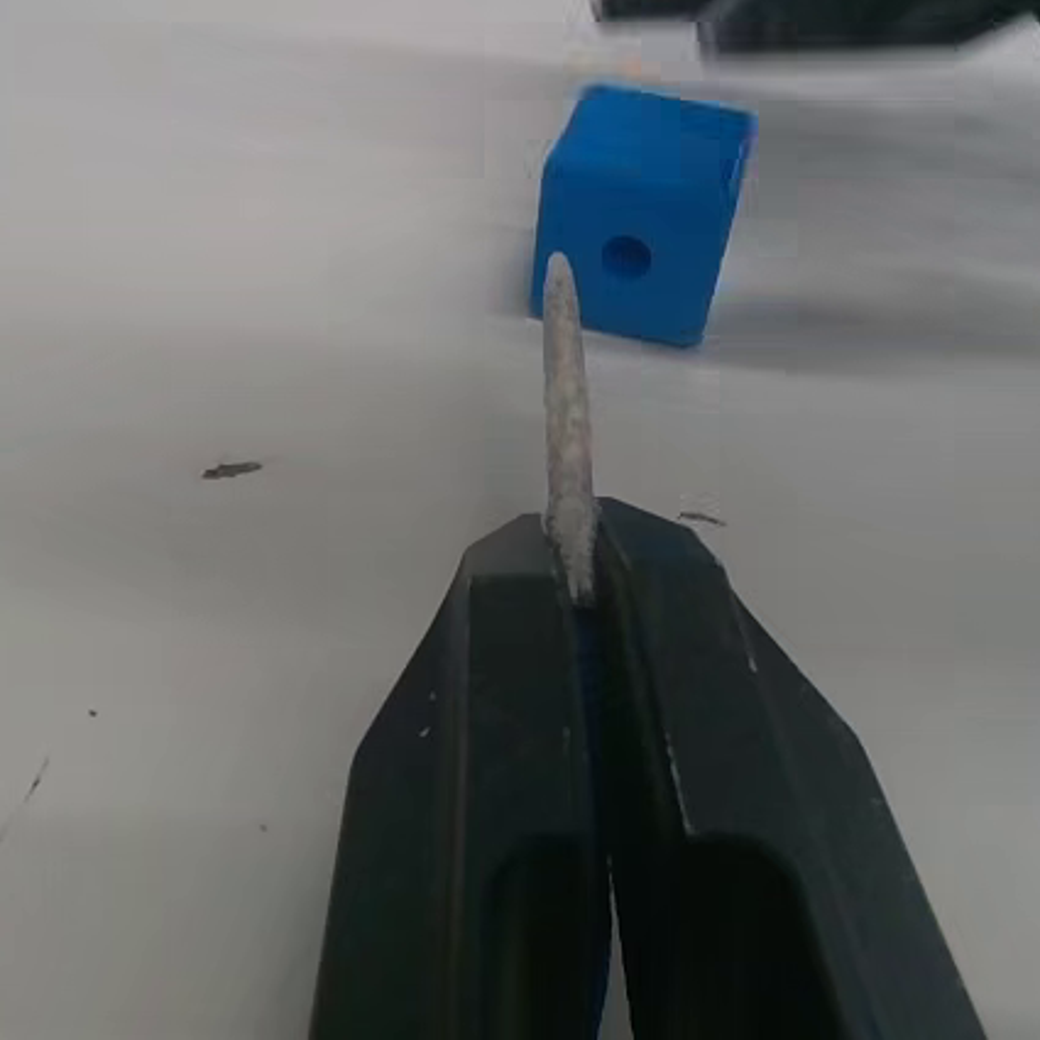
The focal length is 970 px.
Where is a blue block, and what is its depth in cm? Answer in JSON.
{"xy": [647, 211], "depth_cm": 14.1}
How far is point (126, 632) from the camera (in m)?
0.110
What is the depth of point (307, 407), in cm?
13.9
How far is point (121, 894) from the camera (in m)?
0.089
